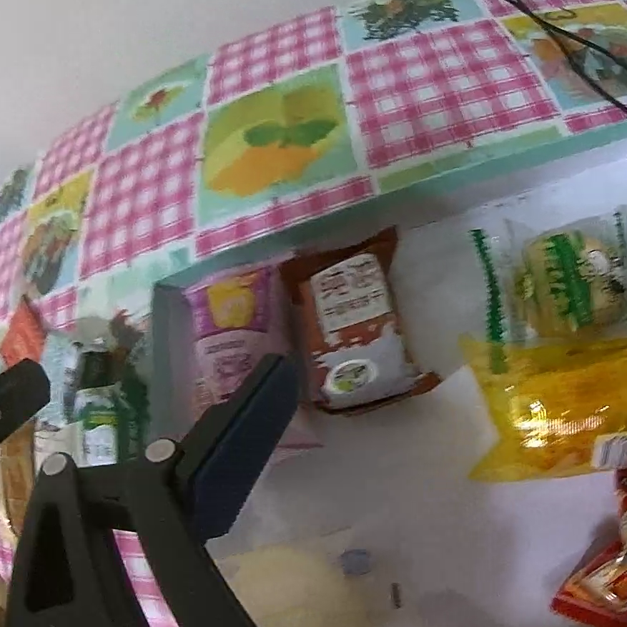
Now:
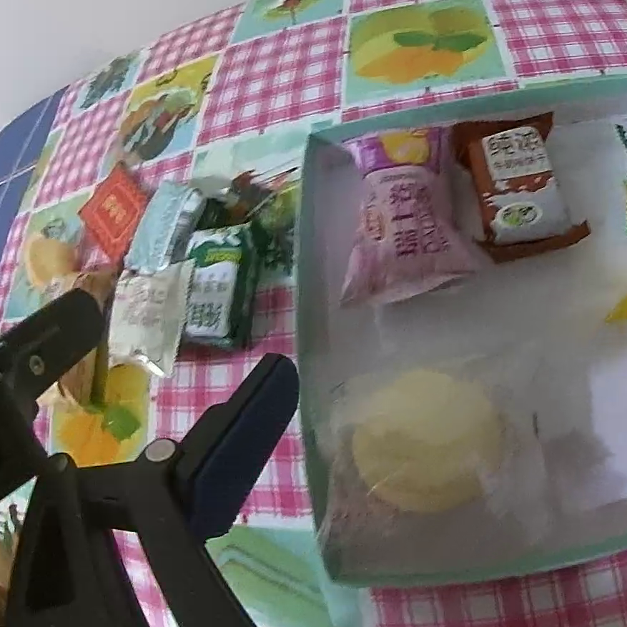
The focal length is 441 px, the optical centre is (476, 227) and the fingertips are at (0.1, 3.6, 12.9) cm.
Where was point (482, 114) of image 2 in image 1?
[318, 238]
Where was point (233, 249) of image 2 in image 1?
[108, 412]
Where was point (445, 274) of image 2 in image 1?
[282, 450]
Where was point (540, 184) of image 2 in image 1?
[375, 334]
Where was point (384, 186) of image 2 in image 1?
[210, 360]
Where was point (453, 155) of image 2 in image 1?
[289, 295]
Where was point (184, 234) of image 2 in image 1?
[71, 392]
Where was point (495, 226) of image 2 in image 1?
[326, 392]
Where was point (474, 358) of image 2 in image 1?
[326, 532]
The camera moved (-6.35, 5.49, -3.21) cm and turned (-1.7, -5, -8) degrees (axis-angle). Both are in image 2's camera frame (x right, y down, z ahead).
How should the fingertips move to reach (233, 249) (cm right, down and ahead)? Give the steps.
Same point in image 1: (108, 412)
Lens distortion: too large to triangulate
Depth ≈ 20.9 cm
Right of the camera ≈ -13.0 cm
Down from the camera ≈ 1.2 cm
Offset = (right, down, depth) - fingertips = (-13.0, 1.2, 20.9) - (0.1, 3.6, 12.9) = (-13.1, -2.4, 8.0) cm
If I closed now, would that point be between the fingertips? no
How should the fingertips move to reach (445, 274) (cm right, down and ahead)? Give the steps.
Same point in image 1: (282, 450)
Lens distortion: too large to triangulate
Depth ≈ 19.2 cm
Right of the camera = (x - centre x) * depth / focal length = (445 - 476) * 19.2 / 441 = -1.3 cm
Down from the camera = (y - centre y) * depth / focal length = (274 - 227) * 19.2 / 441 = 2.0 cm
Offset = (right, down, depth) - fingertips = (-1.3, 2.0, 19.2) - (0.1, 3.6, 12.9) = (-1.4, -1.6, 6.3) cm
If I closed now, would that point be between the fingertips? no
